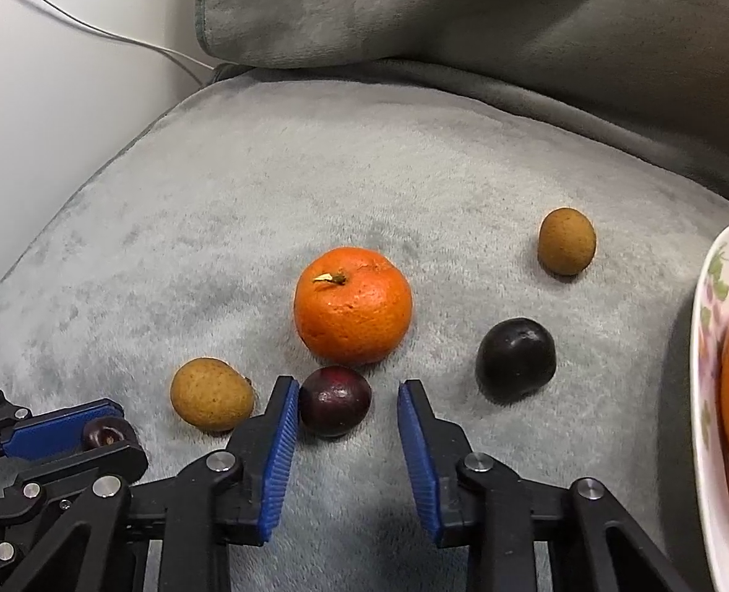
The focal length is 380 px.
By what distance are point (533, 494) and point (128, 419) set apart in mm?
150

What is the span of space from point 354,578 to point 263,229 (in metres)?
0.156

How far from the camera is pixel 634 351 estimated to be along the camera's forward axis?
115 millimetres

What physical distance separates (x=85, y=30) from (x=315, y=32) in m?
0.210

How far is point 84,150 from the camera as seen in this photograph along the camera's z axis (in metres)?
0.258

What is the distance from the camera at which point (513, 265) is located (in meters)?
0.145

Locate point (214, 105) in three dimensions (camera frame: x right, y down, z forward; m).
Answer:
(-0.131, -0.169, 0.288)

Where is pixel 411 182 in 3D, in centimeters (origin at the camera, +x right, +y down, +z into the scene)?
(2.4, -5.6, 18.1)

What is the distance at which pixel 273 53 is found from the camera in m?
0.264

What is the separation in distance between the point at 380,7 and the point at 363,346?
207mm

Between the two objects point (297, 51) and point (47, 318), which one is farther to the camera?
point (297, 51)

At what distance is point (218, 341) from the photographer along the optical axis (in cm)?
14.9

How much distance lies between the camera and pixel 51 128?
22.2 centimetres

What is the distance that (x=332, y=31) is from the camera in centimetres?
22.4

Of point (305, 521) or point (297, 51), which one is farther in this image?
point (297, 51)

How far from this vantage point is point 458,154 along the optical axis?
0.188 metres

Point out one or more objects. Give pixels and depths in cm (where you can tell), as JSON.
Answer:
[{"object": "flowered plate", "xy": [710, 398]}, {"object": "loose mandarin", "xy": [353, 305], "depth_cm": 11.6}, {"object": "small tan fruit", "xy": [211, 396], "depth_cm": 11.6}]

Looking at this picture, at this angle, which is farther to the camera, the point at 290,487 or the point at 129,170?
the point at 129,170
